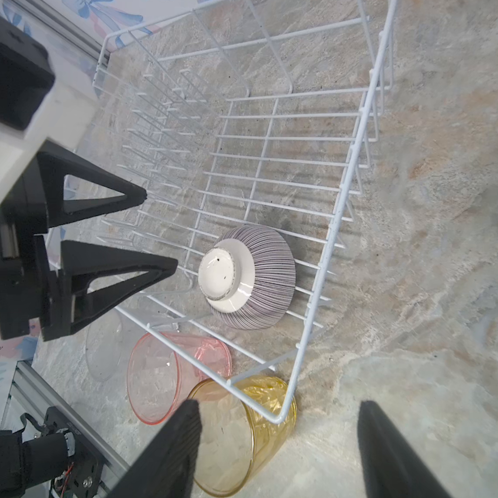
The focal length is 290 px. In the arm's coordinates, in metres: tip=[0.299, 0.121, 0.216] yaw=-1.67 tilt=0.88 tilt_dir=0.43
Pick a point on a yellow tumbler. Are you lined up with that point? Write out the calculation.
Yellow tumbler: at (239, 441)
Going straight down, the gripper lands at: (393, 360)
Gap right in the image: about -0.105 m
Gap up in the image: about -0.053 m
Image right, in the arm's axes = (cos(yaw), sin(yaw)) = (cos(-1.67), sin(-1.67)) = (-0.099, -0.995)
Image up, in the arm's axes = (-sin(yaw), cos(yaw)) = (0.995, -0.099)
Move = gap right * image right + gap up * image up = -0.105 * (-0.099, -0.995) + (-0.053) * (0.995, -0.099) = (-0.042, 0.110) m
Goal = tip + move = (0.299, 0.121) + (-0.042, 0.110) = (0.257, 0.231) m
Length of the move = sqrt((-0.042)^2 + 0.110^2) = 0.118 m
Lined up (within 0.02 m)? 0.118 >= 0.02, so no
